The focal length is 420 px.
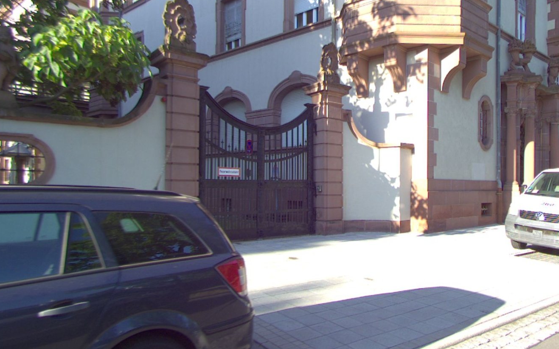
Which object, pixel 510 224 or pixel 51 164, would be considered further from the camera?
pixel 510 224

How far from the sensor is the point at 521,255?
8886 mm

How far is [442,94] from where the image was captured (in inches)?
481

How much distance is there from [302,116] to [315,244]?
3.44m

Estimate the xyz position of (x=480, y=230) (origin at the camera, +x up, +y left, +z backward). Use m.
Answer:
(-1.64, -6.17, -12.39)

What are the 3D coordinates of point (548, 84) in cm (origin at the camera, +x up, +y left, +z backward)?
(377, -1169, -1742)

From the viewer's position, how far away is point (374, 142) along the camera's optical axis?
12.9 m

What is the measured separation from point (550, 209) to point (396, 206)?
13.6ft

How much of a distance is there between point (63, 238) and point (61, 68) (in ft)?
15.8

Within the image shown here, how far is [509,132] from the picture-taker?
48.0ft

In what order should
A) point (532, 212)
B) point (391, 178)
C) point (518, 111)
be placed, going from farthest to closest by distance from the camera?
point (518, 111) → point (391, 178) → point (532, 212)

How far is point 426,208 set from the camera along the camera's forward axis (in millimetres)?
11640

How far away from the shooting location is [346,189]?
11930 mm

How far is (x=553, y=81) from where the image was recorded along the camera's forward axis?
53.8 feet

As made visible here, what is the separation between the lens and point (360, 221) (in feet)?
39.4

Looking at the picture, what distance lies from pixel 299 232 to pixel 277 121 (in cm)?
613

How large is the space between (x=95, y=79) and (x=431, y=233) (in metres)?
9.01

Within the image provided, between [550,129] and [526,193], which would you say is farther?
[550,129]

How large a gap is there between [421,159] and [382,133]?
1525mm

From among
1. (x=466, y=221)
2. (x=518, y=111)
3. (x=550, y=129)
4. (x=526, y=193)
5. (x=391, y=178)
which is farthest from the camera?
(x=550, y=129)

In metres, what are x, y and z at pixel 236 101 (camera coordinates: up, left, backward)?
(2.99, 1.78, -18.25)

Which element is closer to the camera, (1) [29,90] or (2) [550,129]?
(1) [29,90]

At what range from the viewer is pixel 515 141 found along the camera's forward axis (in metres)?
14.5
